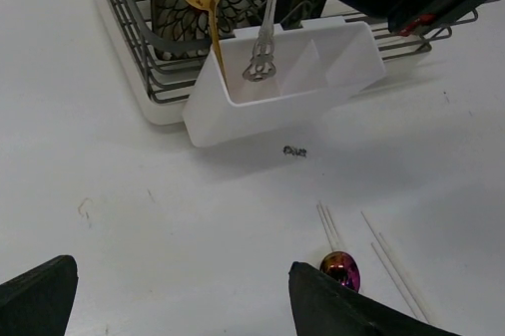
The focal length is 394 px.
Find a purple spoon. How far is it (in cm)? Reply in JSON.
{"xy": [340, 269], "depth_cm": 37.3}
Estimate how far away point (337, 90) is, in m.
0.317
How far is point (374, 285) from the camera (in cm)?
40.0
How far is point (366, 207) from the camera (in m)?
0.435
